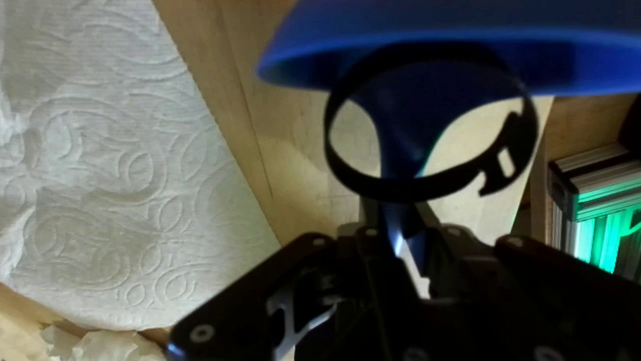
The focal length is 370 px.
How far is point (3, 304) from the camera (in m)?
0.240
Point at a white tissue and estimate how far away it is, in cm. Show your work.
Pixel: (103, 345)
Edges: (47, 343), (152, 343)
Size in pixels = 152 - 47 = 105 px
Physical size: about 7.2 cm
Distance from the camera = focal length * physical size / size in pixels = 370 * 7.2 / 105 = 25.4 cm
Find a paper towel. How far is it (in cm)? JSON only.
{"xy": [134, 227], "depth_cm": 19.5}
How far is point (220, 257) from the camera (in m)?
0.215
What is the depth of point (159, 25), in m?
0.136
